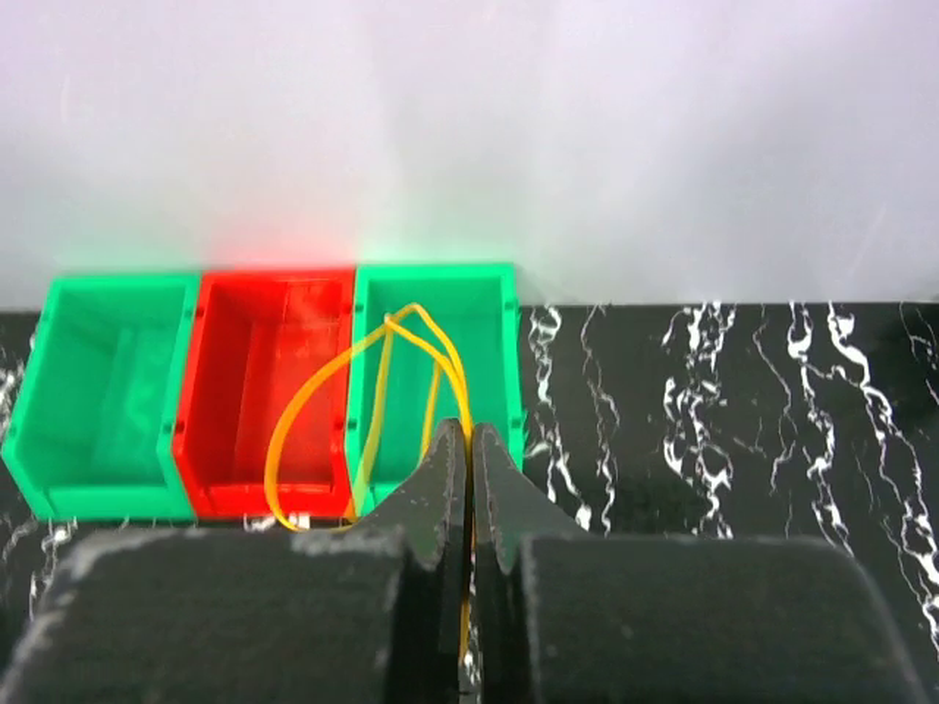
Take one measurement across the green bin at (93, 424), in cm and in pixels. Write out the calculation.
Real size ≈ 18.4 cm
Edges: (96, 518), (102, 276)
Size in the image = sqrt((102 - 96)^2 + (518 - 276)^2) = 242 px
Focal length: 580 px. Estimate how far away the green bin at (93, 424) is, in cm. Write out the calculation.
Distance = focal length * real size / size in the image = 580 * 18.4 / 242 = 44.1 cm
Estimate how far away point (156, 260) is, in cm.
43.3
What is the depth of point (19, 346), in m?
0.512
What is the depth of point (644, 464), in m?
0.457
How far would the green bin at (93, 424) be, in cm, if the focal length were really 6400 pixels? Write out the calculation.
Distance = focal length * real size / size in the image = 6400 * 18.4 / 242 = 486.6 cm
